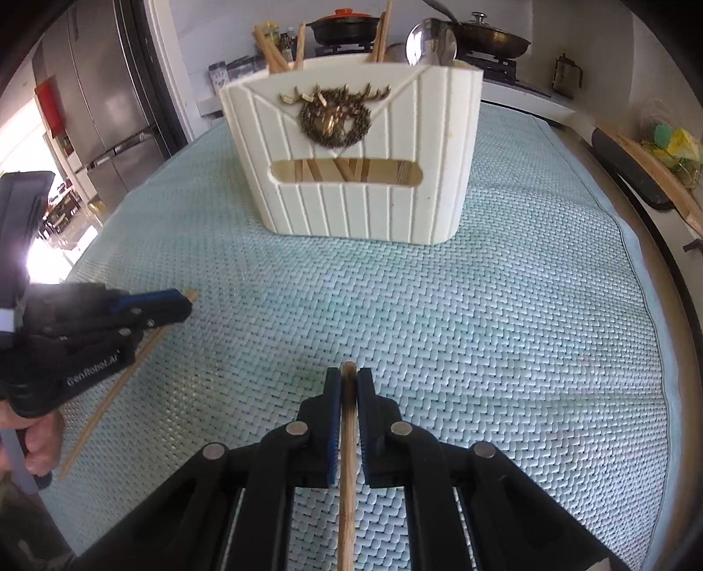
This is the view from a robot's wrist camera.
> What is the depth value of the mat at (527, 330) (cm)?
14.1 cm
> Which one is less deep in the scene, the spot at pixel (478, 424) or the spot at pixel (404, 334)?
the spot at pixel (478, 424)
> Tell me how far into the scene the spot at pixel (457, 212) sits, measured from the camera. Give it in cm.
16.6 cm
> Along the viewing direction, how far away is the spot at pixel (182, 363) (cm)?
15.2 cm
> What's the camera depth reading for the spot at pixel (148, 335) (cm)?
16.3 cm
